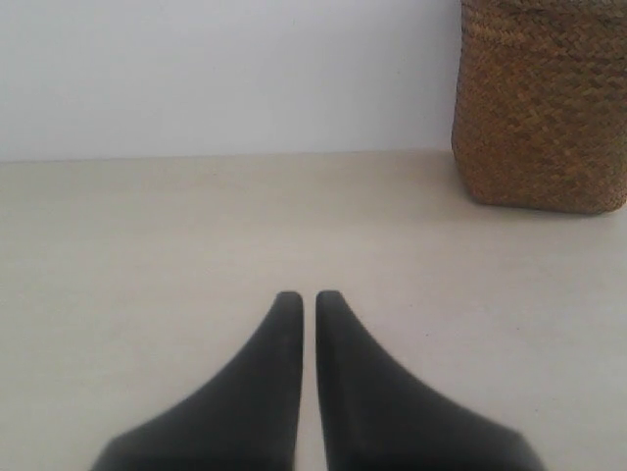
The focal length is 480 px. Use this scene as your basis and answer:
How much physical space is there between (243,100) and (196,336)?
1.158 ft

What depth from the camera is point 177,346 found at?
371 millimetres

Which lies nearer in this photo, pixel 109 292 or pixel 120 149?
pixel 109 292

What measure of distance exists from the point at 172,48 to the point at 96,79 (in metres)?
0.107

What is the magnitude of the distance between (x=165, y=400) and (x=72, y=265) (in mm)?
200

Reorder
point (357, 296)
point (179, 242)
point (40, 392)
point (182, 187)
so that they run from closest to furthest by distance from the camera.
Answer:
point (40, 392), point (357, 296), point (179, 242), point (182, 187)

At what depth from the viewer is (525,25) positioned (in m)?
0.432

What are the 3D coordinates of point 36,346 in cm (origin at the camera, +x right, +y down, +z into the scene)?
(-21.0, 10.1, 37.2)

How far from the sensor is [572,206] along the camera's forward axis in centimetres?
52.4

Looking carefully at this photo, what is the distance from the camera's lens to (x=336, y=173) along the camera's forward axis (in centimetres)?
63.0

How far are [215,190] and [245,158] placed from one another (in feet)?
0.325

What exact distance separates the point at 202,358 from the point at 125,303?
3.87 inches

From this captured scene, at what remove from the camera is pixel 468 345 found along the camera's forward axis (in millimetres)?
370

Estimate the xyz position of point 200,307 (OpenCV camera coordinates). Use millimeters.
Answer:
(-94, 79, 408)

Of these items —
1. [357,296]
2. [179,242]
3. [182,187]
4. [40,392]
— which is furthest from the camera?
[182,187]

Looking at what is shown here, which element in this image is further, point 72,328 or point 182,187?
point 182,187

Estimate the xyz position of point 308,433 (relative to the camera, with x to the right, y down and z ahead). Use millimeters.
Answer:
(-2, 137, 303)

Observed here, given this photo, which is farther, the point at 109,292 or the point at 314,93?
the point at 314,93

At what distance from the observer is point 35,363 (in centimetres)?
35.7

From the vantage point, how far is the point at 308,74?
61.9cm

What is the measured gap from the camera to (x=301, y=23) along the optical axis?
0.586m

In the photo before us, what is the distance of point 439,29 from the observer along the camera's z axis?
598 mm

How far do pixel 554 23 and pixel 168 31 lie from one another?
1.371 feet
